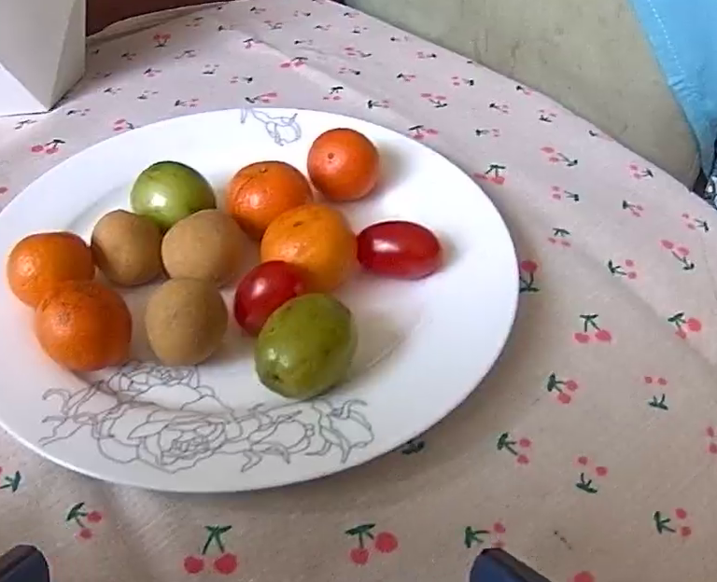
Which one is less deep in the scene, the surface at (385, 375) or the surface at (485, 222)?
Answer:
The surface at (385, 375)
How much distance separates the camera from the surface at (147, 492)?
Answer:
18.6 cm
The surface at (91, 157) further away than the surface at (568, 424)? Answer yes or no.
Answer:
Yes
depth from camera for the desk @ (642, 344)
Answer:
24.2 cm
